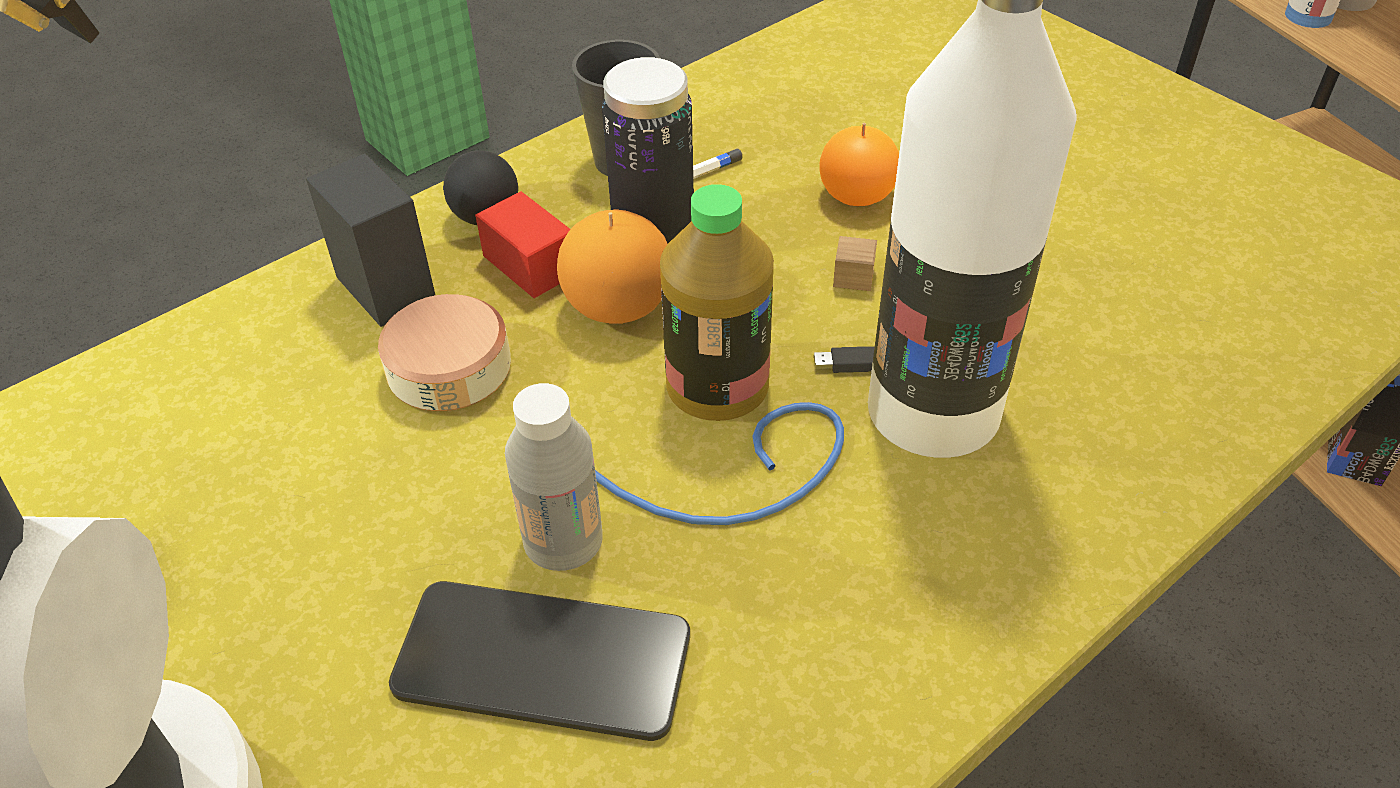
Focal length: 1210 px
From where the picture was taken, the bottle at 717,310 is about 72.6 cm away.
Side to side, the width of the ball at 478,183 is about 5.4 cm.
The true width of the bottle at 717,310 is 6.7 cm.
The physical width of the jar at 649,142 comes out to 6.0 cm.
End to end, the jar at 649,142 spans about 11.2 cm.
